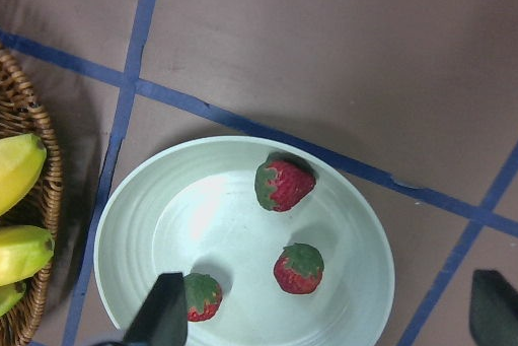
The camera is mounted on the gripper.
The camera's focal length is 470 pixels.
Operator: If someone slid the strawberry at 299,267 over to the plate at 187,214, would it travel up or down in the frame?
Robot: Up
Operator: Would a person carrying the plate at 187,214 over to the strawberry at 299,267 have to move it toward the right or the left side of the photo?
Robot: Right
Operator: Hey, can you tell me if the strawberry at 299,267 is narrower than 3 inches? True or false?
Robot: True
